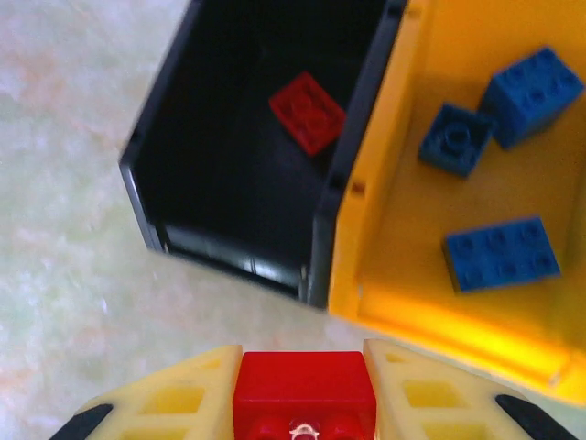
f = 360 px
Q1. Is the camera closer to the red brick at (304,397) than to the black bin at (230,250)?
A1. yes

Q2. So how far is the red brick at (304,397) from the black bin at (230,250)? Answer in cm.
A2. 13.4 cm

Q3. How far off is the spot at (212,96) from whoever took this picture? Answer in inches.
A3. 9.1 in

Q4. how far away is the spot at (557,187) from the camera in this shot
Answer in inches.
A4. 7.9 in

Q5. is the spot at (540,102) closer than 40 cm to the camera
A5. yes

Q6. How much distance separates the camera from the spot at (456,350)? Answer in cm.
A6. 16.8 cm

